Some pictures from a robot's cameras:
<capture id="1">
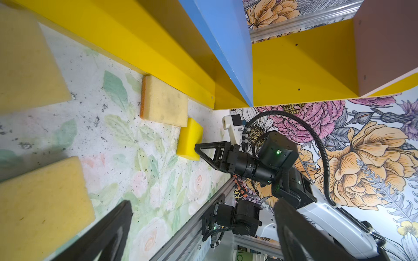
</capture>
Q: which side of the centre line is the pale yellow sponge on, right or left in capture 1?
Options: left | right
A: left
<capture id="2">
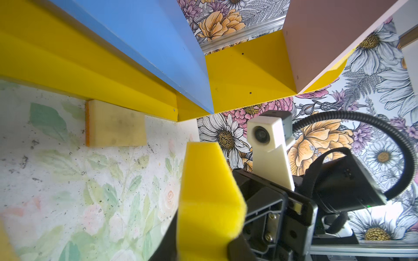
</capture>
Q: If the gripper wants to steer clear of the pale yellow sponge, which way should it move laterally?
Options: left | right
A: right
